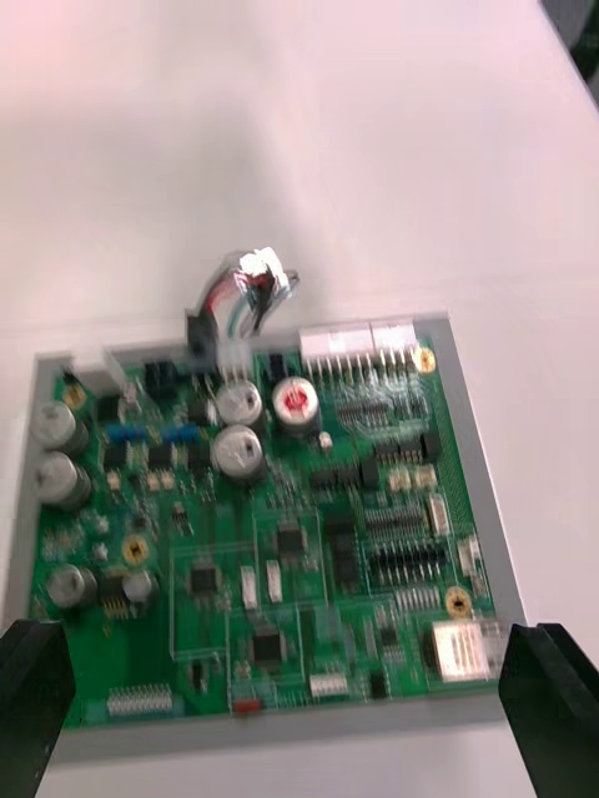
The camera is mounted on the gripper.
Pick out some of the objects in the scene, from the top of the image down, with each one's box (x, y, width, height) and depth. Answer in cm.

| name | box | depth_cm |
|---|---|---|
| gray rectangular tray | [4, 317, 521, 446] | 16.7 |
| green circuit board | [30, 340, 464, 388] | 18.7 |

